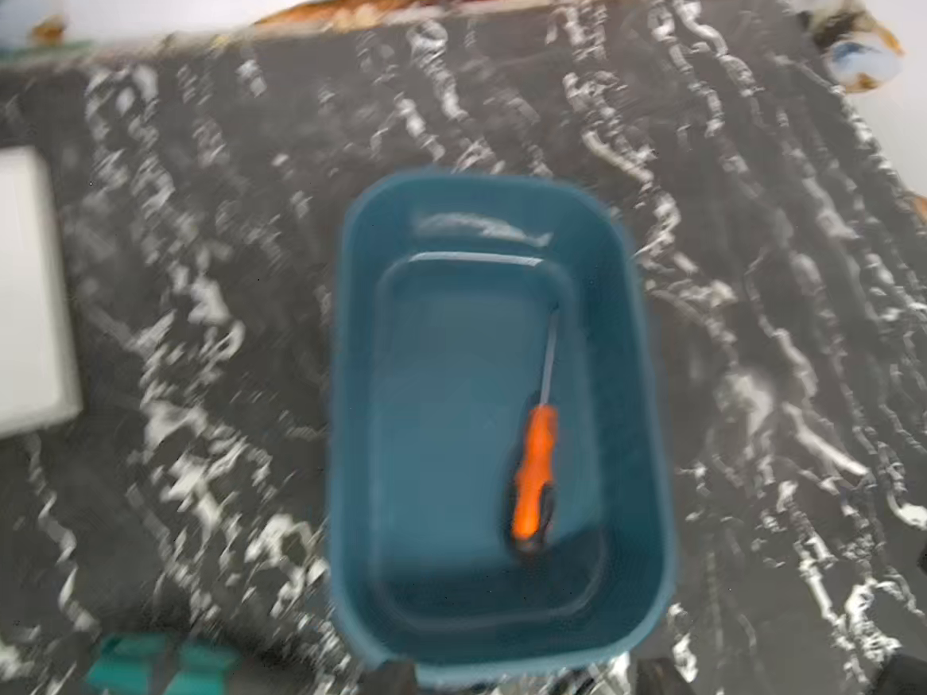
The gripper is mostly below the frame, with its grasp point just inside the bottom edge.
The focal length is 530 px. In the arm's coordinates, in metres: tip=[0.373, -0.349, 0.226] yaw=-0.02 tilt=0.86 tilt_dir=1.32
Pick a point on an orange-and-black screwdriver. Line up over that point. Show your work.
Orange-and-black screwdriver: at (533, 478)
Spot straight below the gripper: (433, 631)
Offset right in the picture ≈ 0.052 m
Offset up in the picture ≈ 0.078 m
Picture right, in the arm's axes = (cos(yaw), sin(yaw)) = (cos(-0.02), sin(-0.02)) = (1.000, -0.020)
Picture up, in the arm's axes = (-sin(yaw), cos(yaw)) = (0.020, 1.000)
Move = offset right * picture right + offset up * picture up = 0.052 * (1.000, -0.020) + 0.078 * (0.020, 1.000) = (0.054, 0.077) m
New position = tip + move = (0.373, -0.349) + (0.054, 0.077) = (0.427, -0.272) m
Distance to move = sqrt(0.054^2 + 0.077^2) = 0.094 m
Lined up to begin with (within 0.02 m)? 0.094 >= 0.02, so no
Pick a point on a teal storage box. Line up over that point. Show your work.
Teal storage box: at (464, 252)
Spot straight below the gripper: (433, 631)
Offset right in the picture ≈ 0.007 m
Offset up in the picture ≈ 0.219 m
Picture right, in the arm's axes = (cos(yaw), sin(yaw)) = (cos(-0.02), sin(-0.02)) = (1.000, -0.020)
Picture up, in the arm's axes = (-sin(yaw), cos(yaw)) = (0.020, 1.000)
Move = offset right * picture right + offset up * picture up = 0.007 * (1.000, -0.020) + 0.219 * (0.020, 1.000) = (0.011, 0.219) m
New position = tip + move = (0.373, -0.349) + (0.011, 0.219) = (0.384, -0.130) m
Distance to move = sqrt(0.011^2 + 0.219^2) = 0.219 m
Lined up to begin with (within 0.02 m)? 0.219 >= 0.02, so no
